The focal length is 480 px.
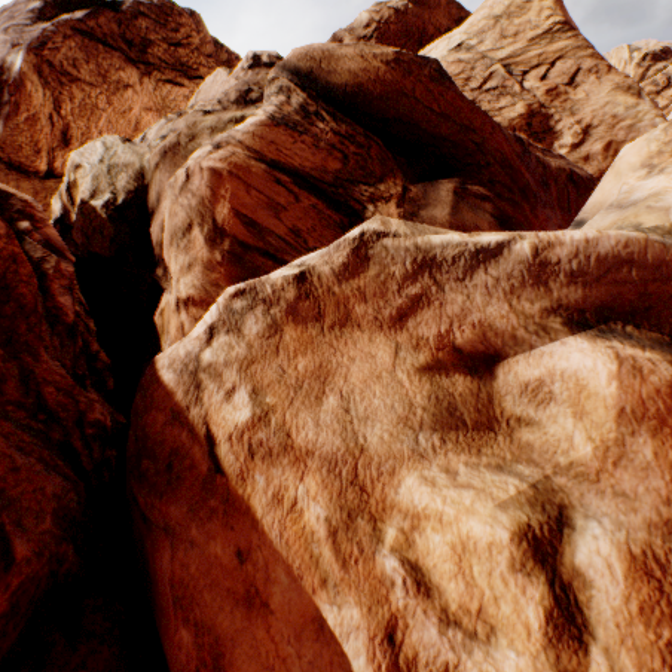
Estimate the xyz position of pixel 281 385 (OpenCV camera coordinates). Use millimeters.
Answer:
(-595, 533, 5312)

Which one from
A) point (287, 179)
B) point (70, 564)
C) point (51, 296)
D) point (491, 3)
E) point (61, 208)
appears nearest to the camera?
point (70, 564)

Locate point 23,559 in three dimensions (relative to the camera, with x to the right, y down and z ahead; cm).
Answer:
(-254, 180, 405)

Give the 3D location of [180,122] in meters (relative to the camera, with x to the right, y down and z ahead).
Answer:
(-4.30, -5.93, 12.85)

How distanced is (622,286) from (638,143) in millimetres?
3471

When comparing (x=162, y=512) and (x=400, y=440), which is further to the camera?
(x=162, y=512)

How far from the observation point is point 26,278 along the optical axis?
6482mm

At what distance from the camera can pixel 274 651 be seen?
15.0 feet

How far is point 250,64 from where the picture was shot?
15.0 meters

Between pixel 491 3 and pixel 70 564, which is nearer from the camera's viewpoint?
pixel 70 564

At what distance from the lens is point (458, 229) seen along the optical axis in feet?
30.6

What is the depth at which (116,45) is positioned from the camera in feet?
101

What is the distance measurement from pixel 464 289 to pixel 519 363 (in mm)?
904

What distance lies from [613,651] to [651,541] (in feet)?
2.73

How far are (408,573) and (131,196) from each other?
39.1 feet

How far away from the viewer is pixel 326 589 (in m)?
4.56

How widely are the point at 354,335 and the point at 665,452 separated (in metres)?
3.02

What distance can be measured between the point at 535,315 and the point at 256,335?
10.0ft

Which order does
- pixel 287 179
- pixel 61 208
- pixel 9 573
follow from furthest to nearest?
pixel 61 208 > pixel 287 179 > pixel 9 573

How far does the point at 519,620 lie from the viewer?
387 cm

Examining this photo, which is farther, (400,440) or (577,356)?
(400,440)

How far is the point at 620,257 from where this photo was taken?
13.3ft

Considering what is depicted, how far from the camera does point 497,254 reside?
4601 millimetres
